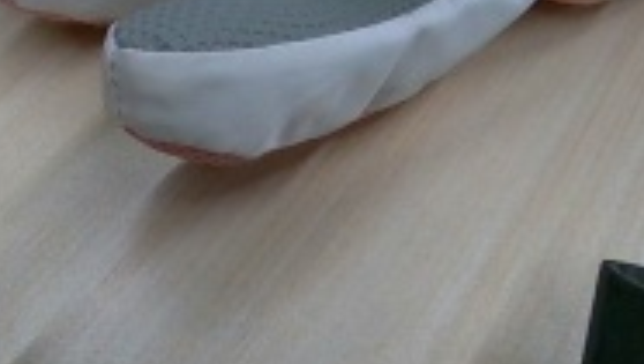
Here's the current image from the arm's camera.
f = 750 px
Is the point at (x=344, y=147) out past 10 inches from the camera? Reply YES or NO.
NO
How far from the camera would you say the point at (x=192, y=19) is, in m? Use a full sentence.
Looking through the camera, the point at (x=192, y=19) is about 0.097 meters away.
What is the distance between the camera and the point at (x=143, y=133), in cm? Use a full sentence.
The z-distance from the camera to the point at (x=143, y=133) is 9.6 centimeters.
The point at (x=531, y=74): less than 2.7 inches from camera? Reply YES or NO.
NO
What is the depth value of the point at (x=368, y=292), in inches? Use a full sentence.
The distance between the lens and the point at (x=368, y=292) is 4.4 inches.
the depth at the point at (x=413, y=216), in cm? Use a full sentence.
Measured from the camera, the point at (x=413, y=216) is 12.1 centimeters away.
